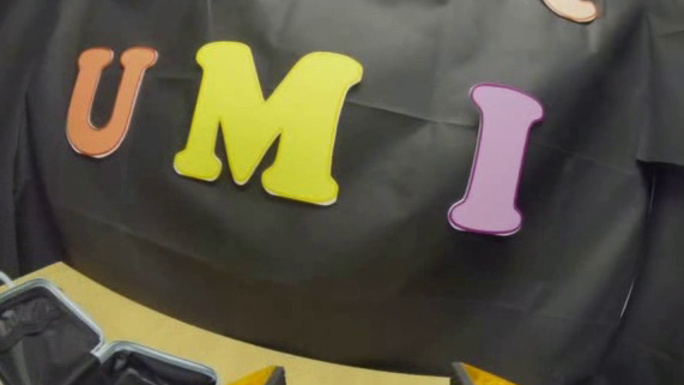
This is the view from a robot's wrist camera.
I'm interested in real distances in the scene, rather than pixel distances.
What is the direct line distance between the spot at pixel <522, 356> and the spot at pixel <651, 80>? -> Around 82.1 cm
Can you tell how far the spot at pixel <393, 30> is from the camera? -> Around 72.8 cm
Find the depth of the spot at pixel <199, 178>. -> Around 79.8 cm
